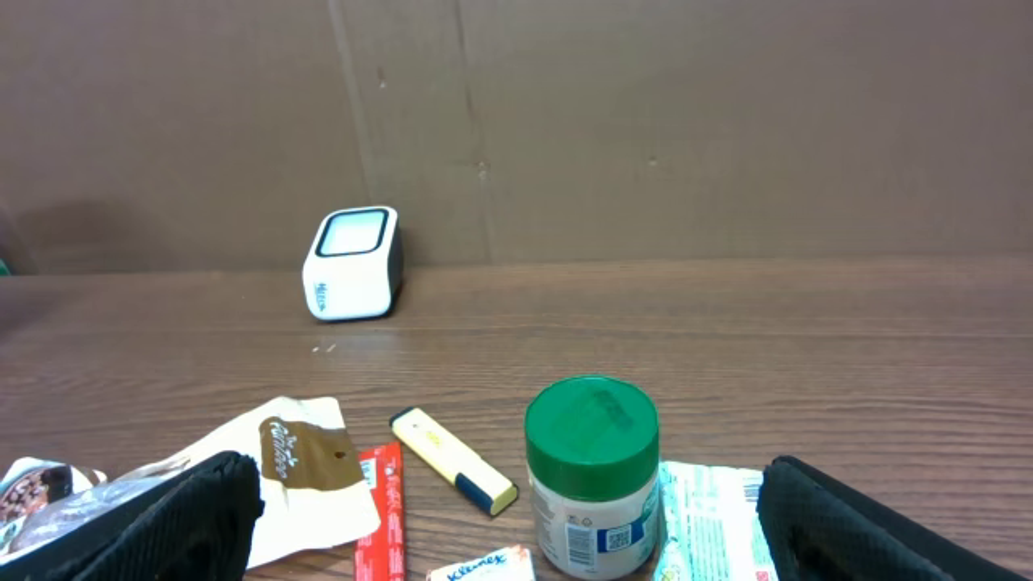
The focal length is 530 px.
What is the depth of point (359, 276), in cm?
53.2
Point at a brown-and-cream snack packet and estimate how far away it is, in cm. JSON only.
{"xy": [320, 509], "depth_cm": 30.7}
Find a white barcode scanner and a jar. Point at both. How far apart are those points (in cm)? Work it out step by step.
White barcode scanner: at (352, 263), depth ≈ 53.2 cm
Jar: at (593, 420), depth ≈ 25.1 cm
Gap in the image plane ≈ 21.9 cm
Depth gap = 53.2 - 25.1 = 28.1 cm
Straight-line distance = sqrt(gap in the image plane^2 + depth gap^2) = sqrt(21.9^2 + 28.1^2) = 35.6 cm
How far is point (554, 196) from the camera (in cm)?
60.6
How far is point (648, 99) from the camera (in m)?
0.541
